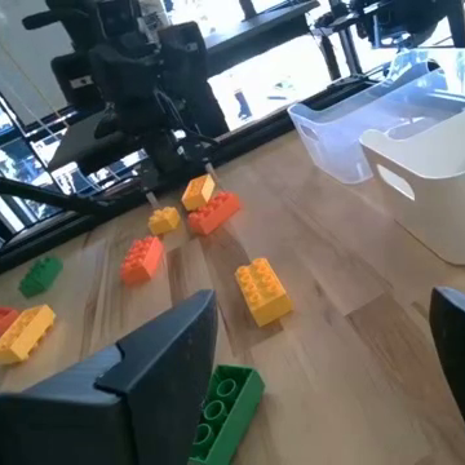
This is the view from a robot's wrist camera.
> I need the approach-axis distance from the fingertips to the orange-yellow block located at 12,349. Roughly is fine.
255 millimeters
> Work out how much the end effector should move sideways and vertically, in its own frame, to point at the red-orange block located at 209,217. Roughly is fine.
110 millimeters left, 110 millimeters down
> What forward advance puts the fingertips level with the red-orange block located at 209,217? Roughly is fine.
401 millimeters
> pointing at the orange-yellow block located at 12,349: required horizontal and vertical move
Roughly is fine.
290 millimeters left, 202 millimeters down
